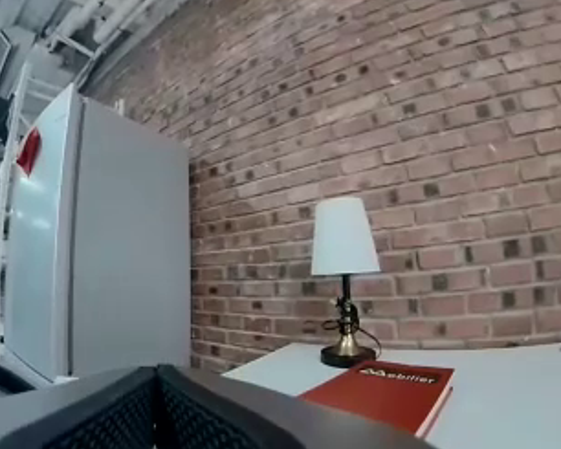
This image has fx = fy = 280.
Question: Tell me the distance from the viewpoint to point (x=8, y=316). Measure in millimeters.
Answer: About 645 mm from the camera.

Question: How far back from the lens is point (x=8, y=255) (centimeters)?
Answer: About 69.9 cm.

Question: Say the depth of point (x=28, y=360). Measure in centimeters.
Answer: Somewhere near 53.2 cm.

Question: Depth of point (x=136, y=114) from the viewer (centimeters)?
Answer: Approximately 146.2 cm.

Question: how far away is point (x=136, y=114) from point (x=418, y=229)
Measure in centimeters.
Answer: They're about 153.1 cm apart.

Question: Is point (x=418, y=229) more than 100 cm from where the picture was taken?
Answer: No

